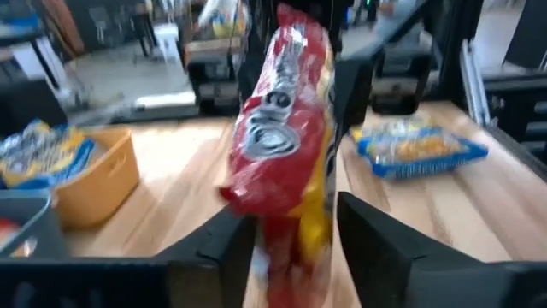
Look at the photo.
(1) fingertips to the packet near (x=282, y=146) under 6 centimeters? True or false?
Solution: True
